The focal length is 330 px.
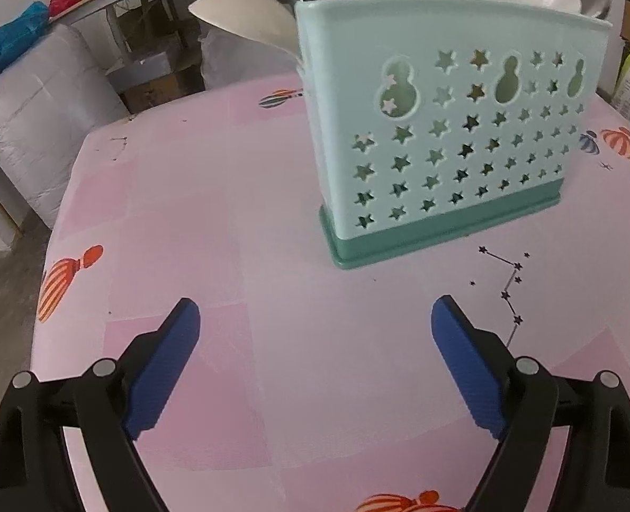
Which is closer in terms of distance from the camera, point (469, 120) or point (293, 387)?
point (469, 120)

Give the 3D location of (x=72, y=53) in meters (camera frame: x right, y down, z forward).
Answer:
(-0.678, -0.525, 0.572)

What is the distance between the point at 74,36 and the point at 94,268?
35.14 inches

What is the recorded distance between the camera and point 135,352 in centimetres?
7.9

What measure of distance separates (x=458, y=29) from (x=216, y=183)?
0.208m

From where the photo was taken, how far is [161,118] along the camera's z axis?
34.5 cm

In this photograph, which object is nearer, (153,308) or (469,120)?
(469,120)

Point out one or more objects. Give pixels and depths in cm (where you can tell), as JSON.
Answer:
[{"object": "blue bag", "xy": [5, 39]}, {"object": "pink tablecloth", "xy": [220, 207], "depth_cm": 23.0}]

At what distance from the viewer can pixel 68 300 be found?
0.190 metres

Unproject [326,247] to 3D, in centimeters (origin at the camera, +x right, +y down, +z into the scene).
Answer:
(0.7, -0.5, 19.9)

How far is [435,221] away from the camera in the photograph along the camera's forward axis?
17.8 centimetres

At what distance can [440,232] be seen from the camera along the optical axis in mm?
187

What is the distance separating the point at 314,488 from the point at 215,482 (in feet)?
0.149

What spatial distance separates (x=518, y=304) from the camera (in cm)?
15.7

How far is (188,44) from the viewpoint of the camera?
1167 mm

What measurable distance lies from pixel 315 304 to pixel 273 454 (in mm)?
83

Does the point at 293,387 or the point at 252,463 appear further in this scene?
the point at 293,387

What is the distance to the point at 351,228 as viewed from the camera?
167 millimetres
